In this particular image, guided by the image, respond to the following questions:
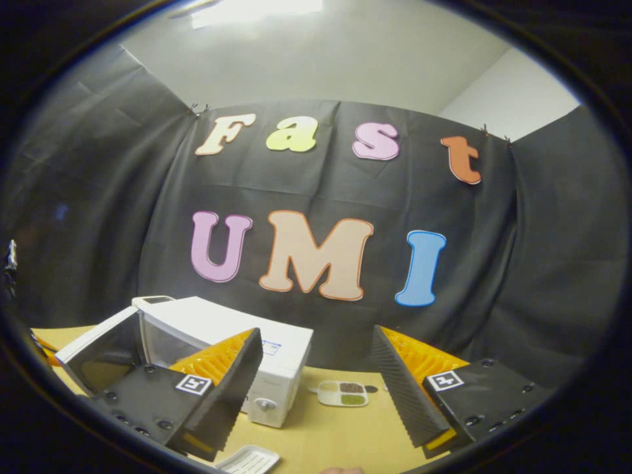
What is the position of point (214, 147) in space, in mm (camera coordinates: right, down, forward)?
(-486, -492, 854)

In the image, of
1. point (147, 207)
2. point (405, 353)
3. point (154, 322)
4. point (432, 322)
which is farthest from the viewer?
point (147, 207)

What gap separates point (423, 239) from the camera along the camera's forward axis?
688 mm

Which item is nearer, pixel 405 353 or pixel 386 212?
pixel 405 353

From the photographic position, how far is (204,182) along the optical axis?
2.679 feet

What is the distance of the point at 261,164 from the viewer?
0.802 m

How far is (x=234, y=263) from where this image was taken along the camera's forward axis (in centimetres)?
73.9

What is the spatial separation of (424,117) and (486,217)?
59.1cm

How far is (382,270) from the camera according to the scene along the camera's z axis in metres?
0.695

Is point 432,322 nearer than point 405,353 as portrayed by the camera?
No

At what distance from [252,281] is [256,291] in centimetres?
4.3

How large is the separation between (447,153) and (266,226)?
0.818 m

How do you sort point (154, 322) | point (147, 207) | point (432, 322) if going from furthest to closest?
1. point (147, 207)
2. point (432, 322)
3. point (154, 322)

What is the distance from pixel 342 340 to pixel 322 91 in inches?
80.80

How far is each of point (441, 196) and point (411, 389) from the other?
802 mm

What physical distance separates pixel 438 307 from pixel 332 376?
0.480 meters

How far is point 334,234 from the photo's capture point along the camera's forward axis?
725mm

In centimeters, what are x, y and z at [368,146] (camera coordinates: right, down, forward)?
(21.3, -41.4, 76.1)

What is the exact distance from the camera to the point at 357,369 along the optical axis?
0.641 meters

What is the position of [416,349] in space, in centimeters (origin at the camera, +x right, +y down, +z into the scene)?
(6.0, 7.6, 9.9)

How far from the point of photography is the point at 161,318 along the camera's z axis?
350 millimetres

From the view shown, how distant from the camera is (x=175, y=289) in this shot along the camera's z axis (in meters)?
0.732

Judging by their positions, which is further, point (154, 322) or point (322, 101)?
point (322, 101)
